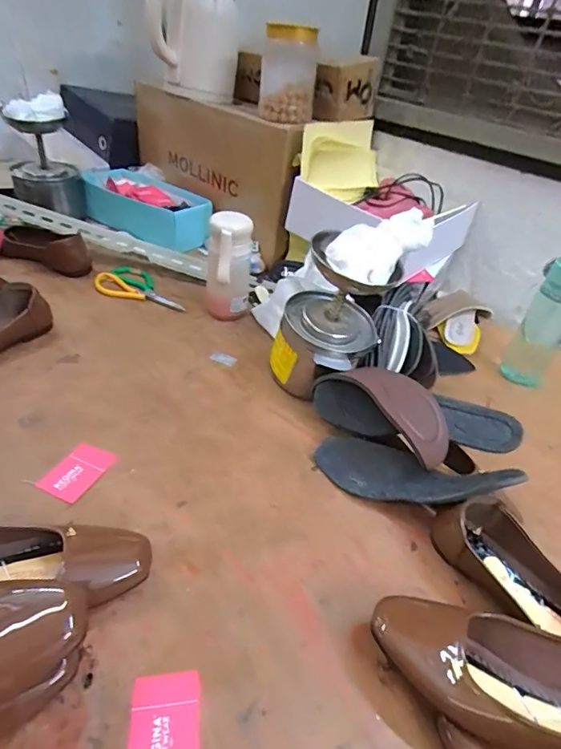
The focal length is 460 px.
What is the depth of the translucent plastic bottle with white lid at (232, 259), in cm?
78.8
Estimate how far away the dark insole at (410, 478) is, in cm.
53.6
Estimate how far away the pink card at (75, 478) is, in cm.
54.5
